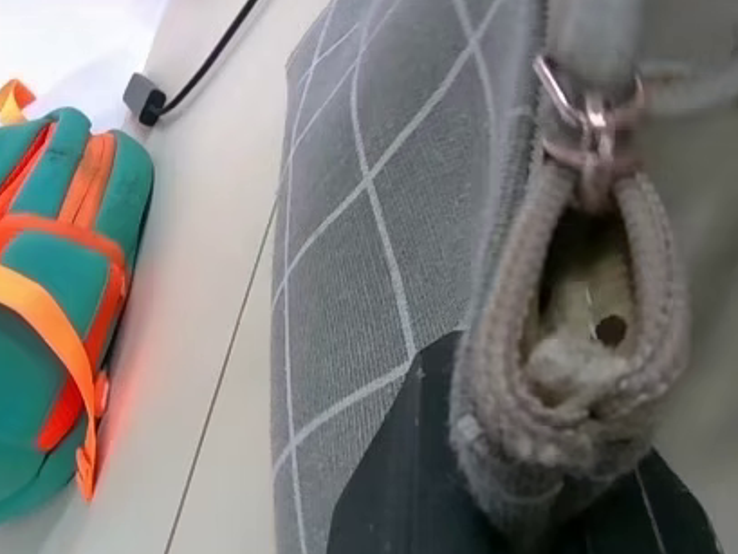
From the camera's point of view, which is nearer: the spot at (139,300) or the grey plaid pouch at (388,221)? Pretty sure it's the grey plaid pouch at (388,221).
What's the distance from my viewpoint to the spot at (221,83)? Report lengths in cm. It's about 44.0 cm away.
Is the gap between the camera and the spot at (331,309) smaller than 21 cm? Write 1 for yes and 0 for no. 1
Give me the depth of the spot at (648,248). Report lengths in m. 0.061 m, roughly.
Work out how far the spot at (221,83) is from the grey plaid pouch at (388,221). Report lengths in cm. Approximately 33.7 cm.
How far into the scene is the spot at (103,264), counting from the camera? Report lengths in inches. Roughly 14.3 in.
